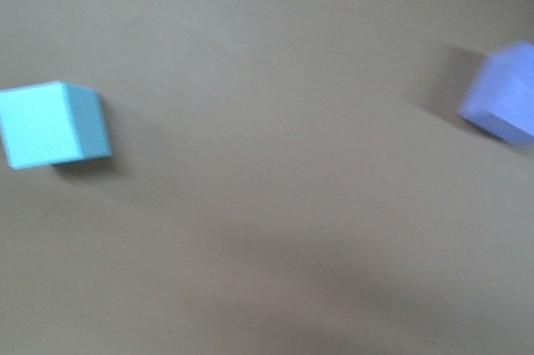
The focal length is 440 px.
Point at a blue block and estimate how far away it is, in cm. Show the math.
Pixel: (50, 121)
Edges: (0, 132), (102, 115)
Span in the image = √((102 − 0)² + (132 − 115)²) = 103 px
True span ≈ 8.3 cm
Depth = focal length × true span ÷ span in the image = 440 × 8.3 ÷ 103 = 35.5 cm
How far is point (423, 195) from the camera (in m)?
0.426
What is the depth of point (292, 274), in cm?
44.0
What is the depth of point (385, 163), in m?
0.420
